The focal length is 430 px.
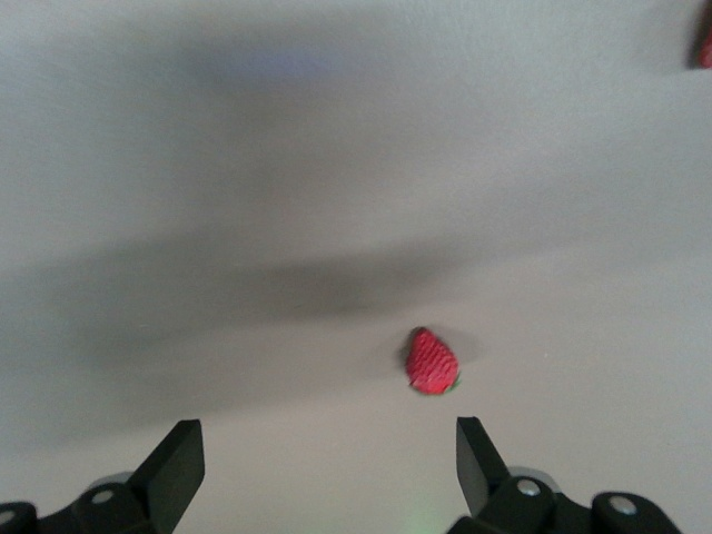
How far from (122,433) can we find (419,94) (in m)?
0.292

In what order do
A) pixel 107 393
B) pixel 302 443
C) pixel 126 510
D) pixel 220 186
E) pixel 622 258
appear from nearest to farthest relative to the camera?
pixel 126 510
pixel 220 186
pixel 622 258
pixel 107 393
pixel 302 443

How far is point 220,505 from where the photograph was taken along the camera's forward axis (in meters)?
0.349

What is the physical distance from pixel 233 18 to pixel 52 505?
15.23 inches

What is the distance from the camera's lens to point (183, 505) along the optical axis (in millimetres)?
132

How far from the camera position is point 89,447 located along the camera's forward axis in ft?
1.002

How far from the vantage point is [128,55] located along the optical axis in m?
0.174

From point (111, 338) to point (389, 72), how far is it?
0.703 ft

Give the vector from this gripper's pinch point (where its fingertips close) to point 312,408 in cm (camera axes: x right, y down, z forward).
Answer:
(-2.1, 3.5, 12.6)

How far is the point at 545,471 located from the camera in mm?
339

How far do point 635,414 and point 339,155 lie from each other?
280 millimetres

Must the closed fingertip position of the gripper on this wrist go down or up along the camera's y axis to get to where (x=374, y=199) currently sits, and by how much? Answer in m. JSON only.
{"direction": "up", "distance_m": 0.094}

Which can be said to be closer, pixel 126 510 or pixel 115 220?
pixel 126 510

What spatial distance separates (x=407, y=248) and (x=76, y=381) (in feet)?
0.737

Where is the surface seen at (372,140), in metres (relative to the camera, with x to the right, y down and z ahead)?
(0.006, -0.058, 0.196)

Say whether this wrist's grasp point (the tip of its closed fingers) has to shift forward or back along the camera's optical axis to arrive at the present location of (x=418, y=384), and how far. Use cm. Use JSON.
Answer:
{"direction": "forward", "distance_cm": 8.1}

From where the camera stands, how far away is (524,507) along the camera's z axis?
0.097m

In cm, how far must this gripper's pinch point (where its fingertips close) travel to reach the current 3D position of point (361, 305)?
9.1

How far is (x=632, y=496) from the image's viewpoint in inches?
3.79

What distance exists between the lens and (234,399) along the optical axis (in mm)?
283

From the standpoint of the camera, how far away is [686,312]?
257 mm

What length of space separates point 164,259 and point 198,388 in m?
0.097

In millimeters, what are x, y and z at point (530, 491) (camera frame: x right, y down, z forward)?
(41, 53, 102)

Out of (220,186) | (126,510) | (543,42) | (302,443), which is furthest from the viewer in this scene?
(302,443)

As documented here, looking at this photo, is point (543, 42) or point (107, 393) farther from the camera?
point (107, 393)

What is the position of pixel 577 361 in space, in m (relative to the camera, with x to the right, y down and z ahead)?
(0.141, 0.059, 0.275)

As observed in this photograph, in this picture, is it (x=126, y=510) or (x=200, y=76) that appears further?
(x=200, y=76)
